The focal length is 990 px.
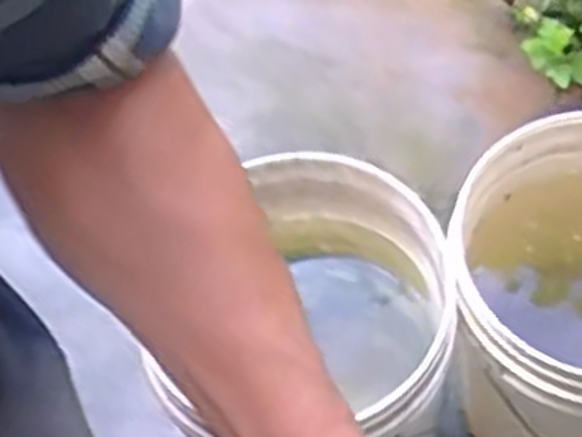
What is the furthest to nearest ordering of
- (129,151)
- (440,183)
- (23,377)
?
(440,183) > (23,377) > (129,151)

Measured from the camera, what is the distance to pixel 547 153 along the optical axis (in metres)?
1.047

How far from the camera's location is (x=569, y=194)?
1.082 metres

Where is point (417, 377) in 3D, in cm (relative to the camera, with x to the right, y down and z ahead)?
(11.7, 14.6, 91.9)

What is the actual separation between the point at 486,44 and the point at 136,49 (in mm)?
1259

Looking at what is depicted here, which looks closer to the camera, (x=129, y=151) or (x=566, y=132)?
(x=129, y=151)

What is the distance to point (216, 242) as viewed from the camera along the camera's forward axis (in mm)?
398

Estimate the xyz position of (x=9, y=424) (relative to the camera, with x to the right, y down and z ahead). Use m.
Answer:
(-0.240, 0.175, 0.893)

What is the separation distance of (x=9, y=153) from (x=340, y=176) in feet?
2.089

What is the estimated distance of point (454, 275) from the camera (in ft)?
3.044

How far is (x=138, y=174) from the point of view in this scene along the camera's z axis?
391mm

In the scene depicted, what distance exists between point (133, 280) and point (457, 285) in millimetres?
562

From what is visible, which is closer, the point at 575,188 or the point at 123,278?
the point at 123,278

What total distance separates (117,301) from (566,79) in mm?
969

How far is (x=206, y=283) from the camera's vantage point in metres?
0.398

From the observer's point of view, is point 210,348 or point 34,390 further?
point 34,390

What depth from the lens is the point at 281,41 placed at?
1637 mm

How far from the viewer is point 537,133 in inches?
40.05

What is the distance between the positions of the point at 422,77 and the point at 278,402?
47.52 inches

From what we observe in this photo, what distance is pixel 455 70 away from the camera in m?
1.548

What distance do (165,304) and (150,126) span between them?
73mm

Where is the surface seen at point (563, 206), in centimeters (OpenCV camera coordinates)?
(30.4, -1.3, 109.0)

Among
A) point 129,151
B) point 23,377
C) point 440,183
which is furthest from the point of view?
point 440,183
